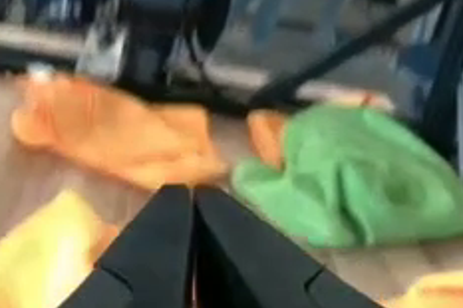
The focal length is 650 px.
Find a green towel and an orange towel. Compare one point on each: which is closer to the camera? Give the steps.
Green towel: pixel (364, 189), depth ≈ 56.5 cm
Orange towel: pixel (144, 142), depth ≈ 63.8 cm
Depths: 56.5 < 63.8
Closer to the camera: green towel
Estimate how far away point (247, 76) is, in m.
0.900
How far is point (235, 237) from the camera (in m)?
0.083
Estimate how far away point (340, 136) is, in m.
0.669
